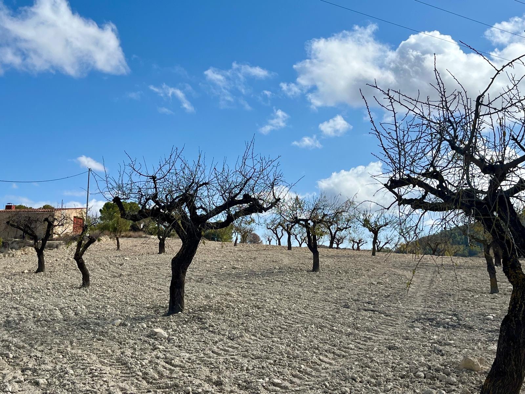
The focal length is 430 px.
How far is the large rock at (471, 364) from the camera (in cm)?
612.5
